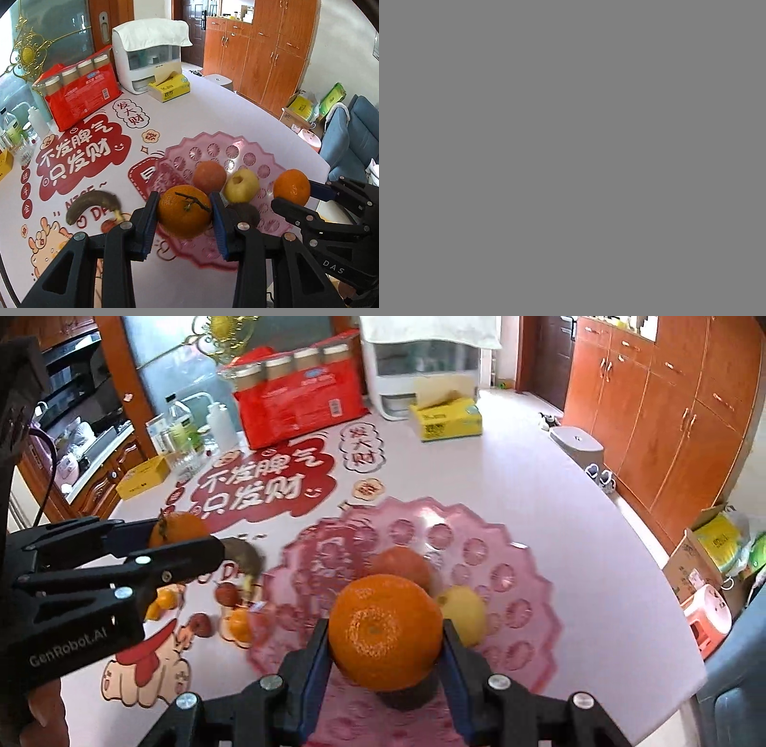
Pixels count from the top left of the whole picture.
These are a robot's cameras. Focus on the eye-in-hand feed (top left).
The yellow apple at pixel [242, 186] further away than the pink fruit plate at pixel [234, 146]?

No

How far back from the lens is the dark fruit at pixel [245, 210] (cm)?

24.5 cm

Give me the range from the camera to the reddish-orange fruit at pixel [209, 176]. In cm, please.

28.7 cm

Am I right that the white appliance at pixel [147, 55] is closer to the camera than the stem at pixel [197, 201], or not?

No

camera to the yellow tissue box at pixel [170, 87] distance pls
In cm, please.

52.7 cm

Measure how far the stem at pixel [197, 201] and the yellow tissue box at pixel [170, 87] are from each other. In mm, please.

512 mm

